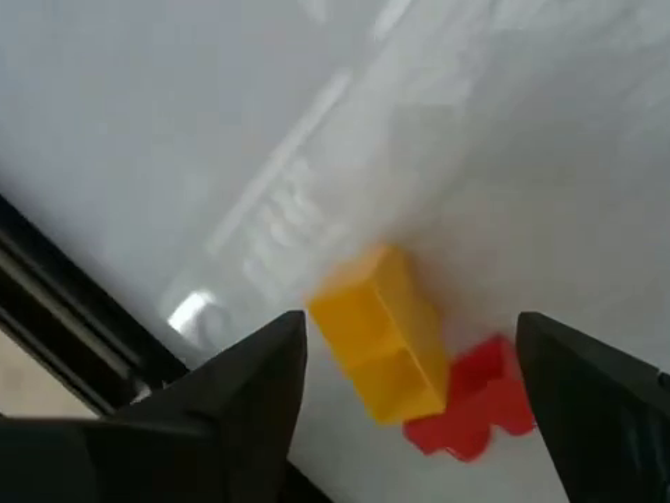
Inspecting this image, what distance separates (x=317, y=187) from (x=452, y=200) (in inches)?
2.75

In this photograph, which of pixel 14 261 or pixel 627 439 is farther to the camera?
pixel 14 261

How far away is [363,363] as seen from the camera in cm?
19.5

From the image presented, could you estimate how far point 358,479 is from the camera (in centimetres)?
30.3

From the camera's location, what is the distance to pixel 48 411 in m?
0.362

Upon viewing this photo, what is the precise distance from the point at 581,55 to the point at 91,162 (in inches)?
10.49

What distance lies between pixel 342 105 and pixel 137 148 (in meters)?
0.125

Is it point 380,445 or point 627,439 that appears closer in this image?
point 627,439

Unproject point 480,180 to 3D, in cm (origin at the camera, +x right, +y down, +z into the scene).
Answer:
(6.9, -3.3, 21.1)

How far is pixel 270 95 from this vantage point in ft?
0.749

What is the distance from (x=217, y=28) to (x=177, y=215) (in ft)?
0.347

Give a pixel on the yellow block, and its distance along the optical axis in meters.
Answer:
[381,333], 0.189 meters

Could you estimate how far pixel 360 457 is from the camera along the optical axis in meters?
0.295

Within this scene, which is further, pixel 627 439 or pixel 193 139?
pixel 193 139

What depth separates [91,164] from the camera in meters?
0.277

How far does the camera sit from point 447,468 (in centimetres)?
27.7

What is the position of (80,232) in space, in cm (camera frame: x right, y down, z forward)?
(-16.5, -1.2, 30.0)

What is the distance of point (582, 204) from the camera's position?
20.0 cm
